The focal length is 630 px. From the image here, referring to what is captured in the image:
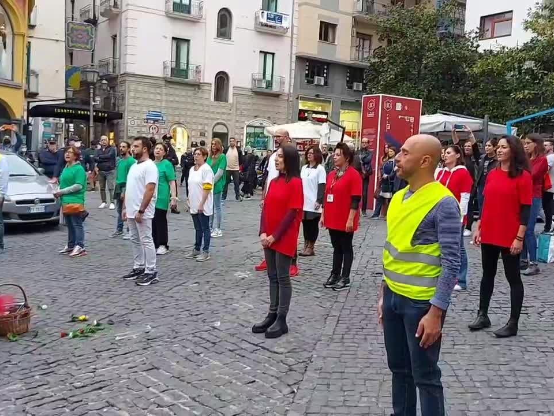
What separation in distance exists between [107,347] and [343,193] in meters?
3.41

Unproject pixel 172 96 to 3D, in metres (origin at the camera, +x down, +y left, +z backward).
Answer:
(-6.35, 5.92, -35.74)

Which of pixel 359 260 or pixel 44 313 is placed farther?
pixel 359 260

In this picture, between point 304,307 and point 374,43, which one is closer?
point 304,307

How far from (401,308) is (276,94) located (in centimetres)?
3618

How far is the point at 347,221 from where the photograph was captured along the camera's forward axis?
754cm

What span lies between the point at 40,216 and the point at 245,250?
455cm

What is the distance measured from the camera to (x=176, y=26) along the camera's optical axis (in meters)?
35.6

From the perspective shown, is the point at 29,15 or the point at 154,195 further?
the point at 29,15

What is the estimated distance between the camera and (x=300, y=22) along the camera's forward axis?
129 ft

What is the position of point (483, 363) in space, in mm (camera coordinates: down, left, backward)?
(1271, -1692, -5123)

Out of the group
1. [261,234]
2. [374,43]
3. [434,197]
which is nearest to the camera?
[434,197]

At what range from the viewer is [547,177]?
27.8 feet

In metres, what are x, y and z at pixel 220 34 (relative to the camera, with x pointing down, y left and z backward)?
(-10.31, 3.35, -37.45)

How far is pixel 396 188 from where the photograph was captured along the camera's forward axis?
43.9ft

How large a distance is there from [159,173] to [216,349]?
480 cm

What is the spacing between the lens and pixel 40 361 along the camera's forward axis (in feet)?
17.3

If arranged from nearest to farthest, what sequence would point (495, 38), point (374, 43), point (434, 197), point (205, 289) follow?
1. point (434, 197)
2. point (205, 289)
3. point (495, 38)
4. point (374, 43)

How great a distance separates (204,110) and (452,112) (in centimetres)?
1461

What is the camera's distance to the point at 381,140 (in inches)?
620

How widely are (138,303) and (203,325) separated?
3.99 ft

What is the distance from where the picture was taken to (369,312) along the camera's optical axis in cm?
674

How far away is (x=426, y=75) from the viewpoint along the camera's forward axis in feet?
97.6
